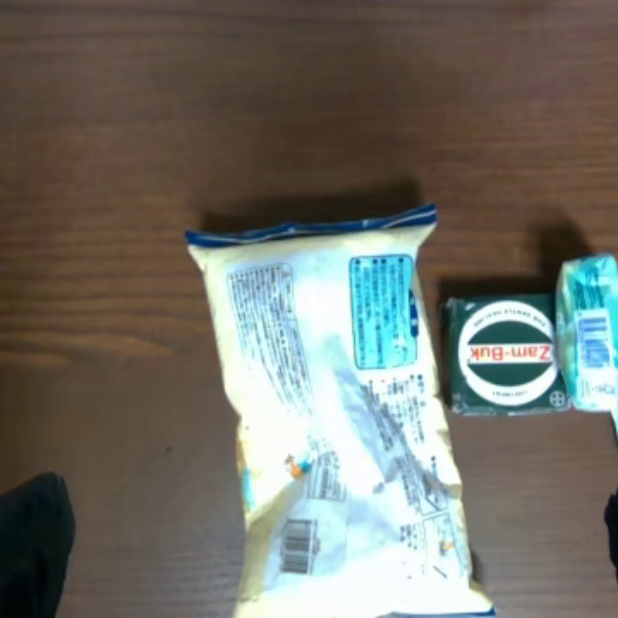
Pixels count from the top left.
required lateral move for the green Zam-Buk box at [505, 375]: right
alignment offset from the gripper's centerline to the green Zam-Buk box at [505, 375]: right by 0.091 metres, down by 0.089 metres
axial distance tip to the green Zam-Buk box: 0.180 metres
